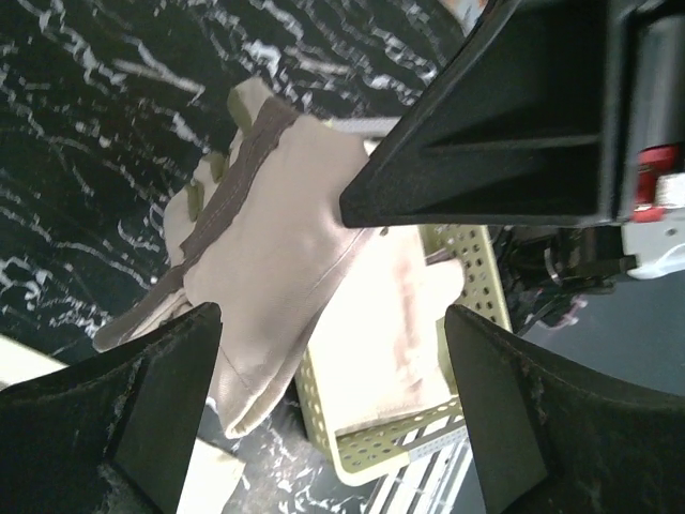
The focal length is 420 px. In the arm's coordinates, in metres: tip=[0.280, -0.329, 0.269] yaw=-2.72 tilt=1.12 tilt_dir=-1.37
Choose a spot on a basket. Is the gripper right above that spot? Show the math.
Basket: at (364, 443)
Going straight down, the gripper lands at: (320, 315)
Gap right in the image ≈ 0.126 m
Gap up in the image ≈ -0.095 m
Image right, in the arm's axes = (cos(yaw), sin(yaw)) = (cos(-2.72), sin(-2.72)) = (-0.912, -0.409)
Image up, in the arm's axes = (-sin(yaw), cos(yaw)) = (0.409, -0.912)
Move = gap right × image right + gap up × image up = 0.126 × (-0.912, -0.409) + (-0.095) × (0.409, -0.912) = (-0.154, 0.035) m
Target = tip + move = (0.280, -0.329) + (-0.154, 0.035) = (0.126, -0.294) m
Length of the move = √((-0.154)² + 0.035²) = 0.158 m
Lined up (within 0.02 m)? 0.158 ≥ 0.02, so no
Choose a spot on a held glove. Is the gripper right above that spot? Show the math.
Held glove: at (273, 214)
Going straight down, the gripper lands at: (320, 315)
Gap right in the image ≈ -0.016 m
Gap up in the image ≈ 0.040 m
Image right, in the arm's axes = (cos(yaw), sin(yaw)) = (cos(-2.72), sin(-2.72)) = (-0.912, -0.409)
Image up, in the arm's axes = (-sin(yaw), cos(yaw)) = (0.409, -0.912)
Move = gap right × image right + gap up × image up = -0.016 × (-0.912, -0.409) + 0.040 × (0.409, -0.912) = (0.031, -0.030) m
Target = tip + move = (0.280, -0.329) + (0.031, -0.030) = (0.311, -0.359) m
Length of the move = √(0.031² + (-0.030)²) = 0.043 m
Lined up (within 0.02 m)? 0.043 ≥ 0.02, so no
